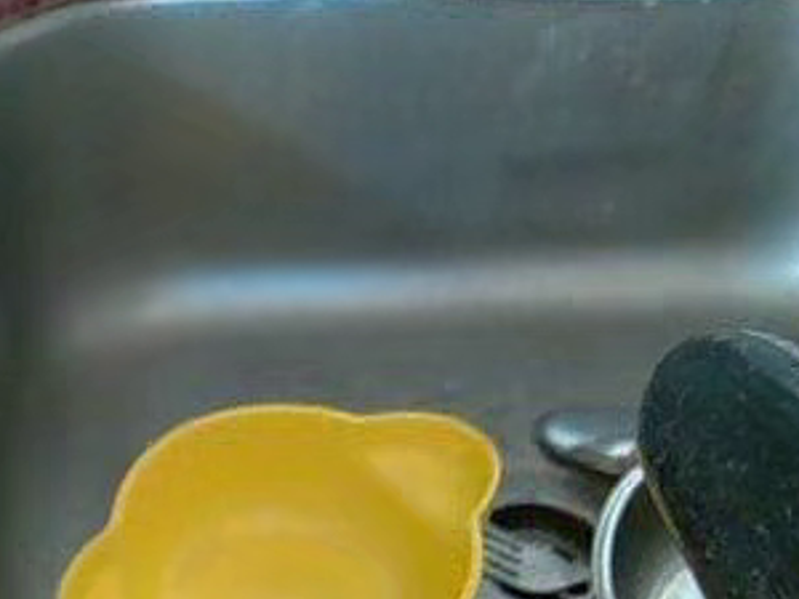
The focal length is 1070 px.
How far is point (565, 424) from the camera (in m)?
0.43
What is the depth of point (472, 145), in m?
0.45
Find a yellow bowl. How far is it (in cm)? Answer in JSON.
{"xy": [280, 573], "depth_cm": 33.4}
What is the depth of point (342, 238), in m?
0.46
